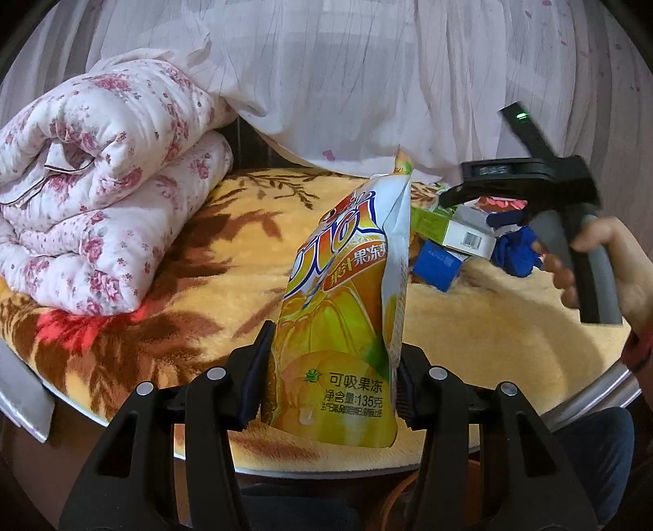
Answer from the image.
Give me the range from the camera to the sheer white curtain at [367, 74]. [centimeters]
46.0 cm

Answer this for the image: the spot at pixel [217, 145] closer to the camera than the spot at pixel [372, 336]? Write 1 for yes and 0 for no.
0

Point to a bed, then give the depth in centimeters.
[229, 262], 31.9 cm

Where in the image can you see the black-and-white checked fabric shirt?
This photo doesn't show any black-and-white checked fabric shirt.

